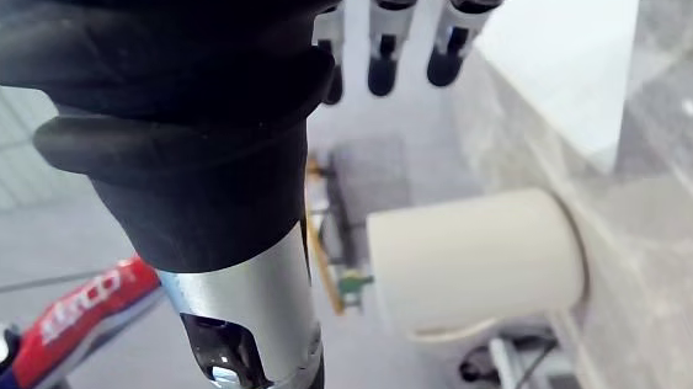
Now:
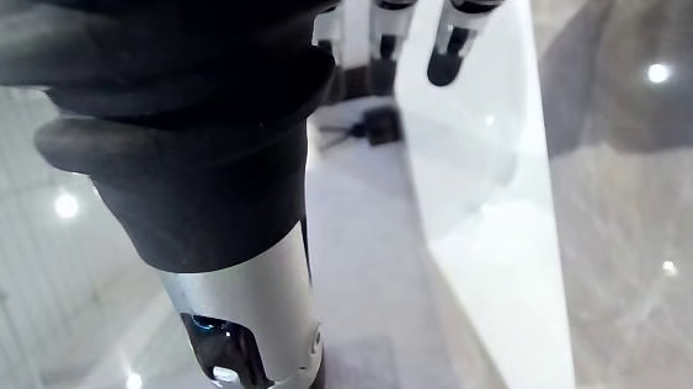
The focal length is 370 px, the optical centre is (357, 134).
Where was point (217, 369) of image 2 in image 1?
on the gripper
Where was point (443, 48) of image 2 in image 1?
on the gripper
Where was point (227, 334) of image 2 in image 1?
on the gripper
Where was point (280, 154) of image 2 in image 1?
on the gripper
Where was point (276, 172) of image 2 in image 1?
on the gripper
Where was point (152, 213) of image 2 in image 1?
on the gripper
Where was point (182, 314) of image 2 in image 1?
on the gripper
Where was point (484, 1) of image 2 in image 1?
on the gripper
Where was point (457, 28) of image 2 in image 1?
on the gripper
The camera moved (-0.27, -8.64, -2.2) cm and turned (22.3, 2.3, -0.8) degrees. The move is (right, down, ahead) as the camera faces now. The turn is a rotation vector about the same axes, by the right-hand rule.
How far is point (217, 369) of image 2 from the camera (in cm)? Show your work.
In image 1: it moves with the camera, so can't triangulate
Estimated depth ≈ 8.6 cm
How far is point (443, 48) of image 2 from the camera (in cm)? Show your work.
In image 1: it moves with the camera, so can't triangulate
Estimated depth ≈ 16.5 cm
